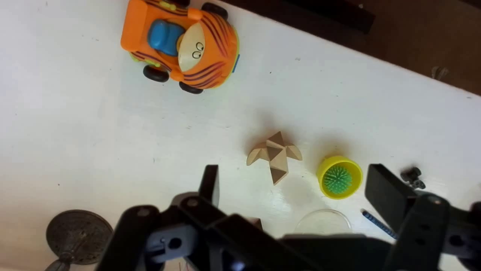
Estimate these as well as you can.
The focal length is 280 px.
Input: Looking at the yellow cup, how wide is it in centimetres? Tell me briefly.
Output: Close to 5.6 centimetres.
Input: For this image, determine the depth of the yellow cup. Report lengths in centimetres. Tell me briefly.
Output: About 36.4 centimetres from the camera.
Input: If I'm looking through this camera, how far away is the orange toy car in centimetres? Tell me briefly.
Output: Looks like 27.1 centimetres.
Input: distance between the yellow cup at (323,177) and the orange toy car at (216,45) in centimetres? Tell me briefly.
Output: Close to 21.6 centimetres.
